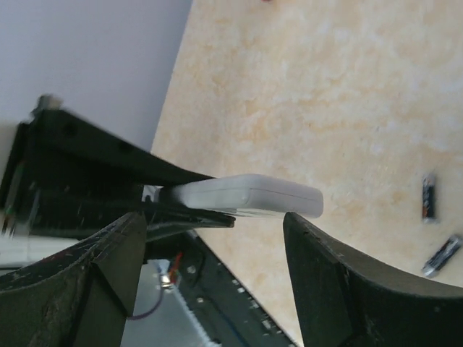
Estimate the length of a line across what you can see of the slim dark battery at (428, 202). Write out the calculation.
Real span ≈ 4.3 cm
Opposite edges: (428, 173), (428, 221)
Span in the image = 221 − 173 = 48 px
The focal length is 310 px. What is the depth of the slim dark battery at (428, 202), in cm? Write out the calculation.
Depth = focal length × real span / span in the image = 310 × 4.3 / 48 = 27.8 cm
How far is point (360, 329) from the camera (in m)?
0.069
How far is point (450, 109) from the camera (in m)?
0.272
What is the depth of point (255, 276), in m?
0.438
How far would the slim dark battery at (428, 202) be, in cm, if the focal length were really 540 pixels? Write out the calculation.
Depth = focal length × real span / span in the image = 540 × 4.3 / 48 = 48.4 cm
